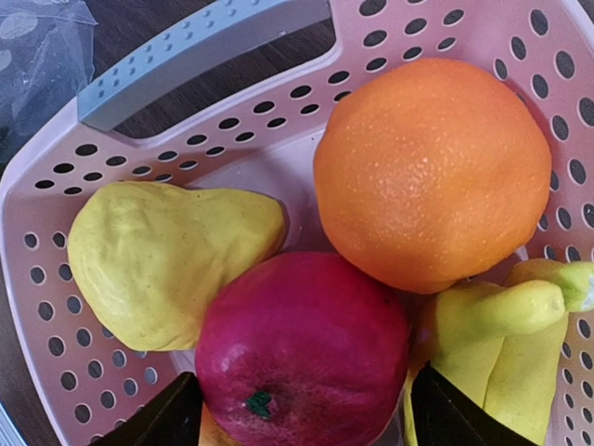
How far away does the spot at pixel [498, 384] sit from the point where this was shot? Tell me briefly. The spot at pixel [498, 384] is at a depth of 9.1 centimetres.
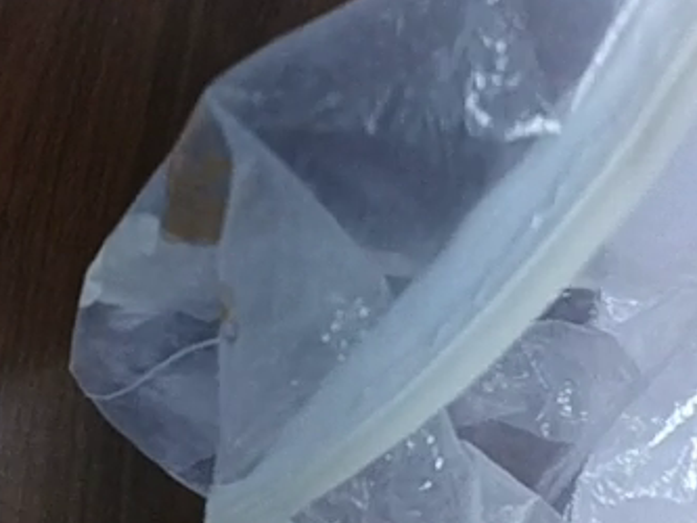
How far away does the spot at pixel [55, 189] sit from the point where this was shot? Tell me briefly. The spot at pixel [55, 189] is at a depth of 27.3 centimetres.
